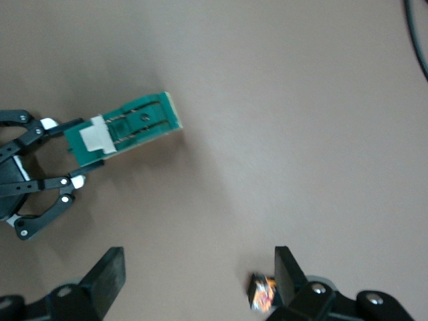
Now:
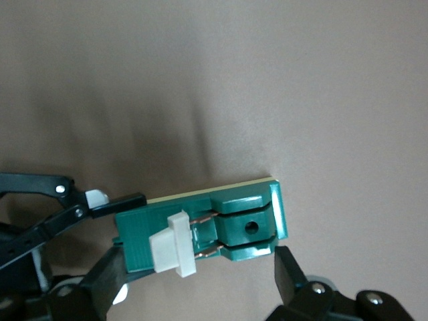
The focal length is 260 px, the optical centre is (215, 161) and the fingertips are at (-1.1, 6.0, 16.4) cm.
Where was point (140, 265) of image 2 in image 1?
[86, 160]
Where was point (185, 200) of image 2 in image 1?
[106, 113]
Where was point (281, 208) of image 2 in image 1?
[172, 108]
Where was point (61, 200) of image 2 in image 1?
[26, 126]
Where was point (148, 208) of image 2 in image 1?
[83, 123]
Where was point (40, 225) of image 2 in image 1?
[15, 139]
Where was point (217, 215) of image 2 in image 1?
[124, 115]
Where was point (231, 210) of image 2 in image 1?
[129, 109]
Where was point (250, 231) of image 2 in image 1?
[144, 120]
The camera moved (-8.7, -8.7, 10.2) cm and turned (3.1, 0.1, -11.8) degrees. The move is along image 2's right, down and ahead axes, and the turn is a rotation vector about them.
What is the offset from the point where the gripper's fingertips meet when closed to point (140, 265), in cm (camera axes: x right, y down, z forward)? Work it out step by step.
Match in image 1: (86, 160)
Lens distortion: small
With the camera's turn undone = (86, 160) rotated by (-3.1, -0.1, 11.8) degrees = (87, 148)
Disparity in y = 148 - 265 = -117 px
Pixels from centre = 148 - 161 = -13 px
Depth = (focal length * move down - pixels from centre * move ahead) / disparity = (260 * (-8.7) - (-13) * 10.2) / (-117) = (-2262 - (-132.6)) / (-117) = -2129.4 / (-117) = 18.2 cm
Right of the camera = (x - centre x) * depth / focal length = (140 - 215) * 18.2 / 260 = -5.2 cm
Down from the camera = (y - centre y) * depth / focal length = (265 - 161) * 18.2 / 260 = 7.3 cm
Offset = (right, down, depth) - fingertips = (-5.2, 7.3, 18.2) - (-1.1, 6.0, 16.4) = (-4.1, 1.3, 1.8) cm
Between the fingers? no
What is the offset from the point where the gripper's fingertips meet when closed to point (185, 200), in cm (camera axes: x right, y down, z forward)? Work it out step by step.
Match in image 1: (106, 113)
Lens distortion: small
With the camera's turn undone = (106, 113) rotated by (-3.1, -0.1, 11.8) degrees = (117, 106)
Disparity in y = 106 - 200 = -94 px
Pixels from centre = 106 - 161 = -55 px
Depth = (focal length * move down - pixels from centre * move ahead) / disparity = (260 * (-8.7) - (-55) * 10.2) / (-94) = (-2262 - (-561)) / (-94) = -1701 / (-94) = 18.1 cm
Right of the camera = (x - centre x) * depth / focal length = (185 - 215) * 18.1 / 260 = -2.1 cm
Down from the camera = (y - centre y) * depth / focal length = (200 - 161) * 18.1 / 260 = 2.7 cm
Offset = (right, down, depth) - fingertips = (-2.1, 2.7, 18.1) - (-1.1, 6.0, 16.4) = (-1.0, -3.3, 1.7) cm
Between the fingers? no
